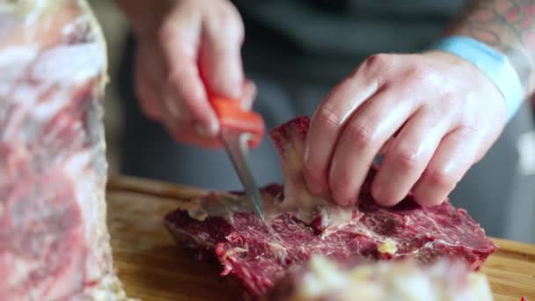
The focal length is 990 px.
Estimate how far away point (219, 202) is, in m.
0.600
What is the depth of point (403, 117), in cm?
54.0
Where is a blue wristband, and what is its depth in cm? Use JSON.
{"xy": [487, 67], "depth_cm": 60.6}
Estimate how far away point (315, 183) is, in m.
0.557
